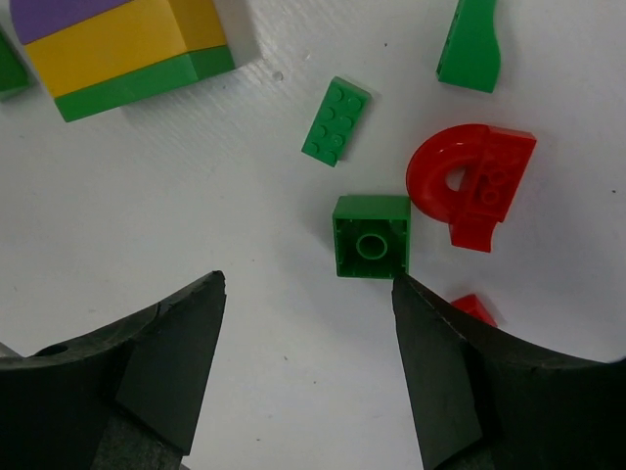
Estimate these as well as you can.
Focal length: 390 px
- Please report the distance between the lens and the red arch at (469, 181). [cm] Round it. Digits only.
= 15
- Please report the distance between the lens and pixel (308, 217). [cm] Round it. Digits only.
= 19
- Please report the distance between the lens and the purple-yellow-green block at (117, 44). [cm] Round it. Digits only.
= 13
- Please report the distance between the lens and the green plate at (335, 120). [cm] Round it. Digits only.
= 15
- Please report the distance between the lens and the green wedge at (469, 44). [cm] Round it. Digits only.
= 12
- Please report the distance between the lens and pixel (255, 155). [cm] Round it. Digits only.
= 18
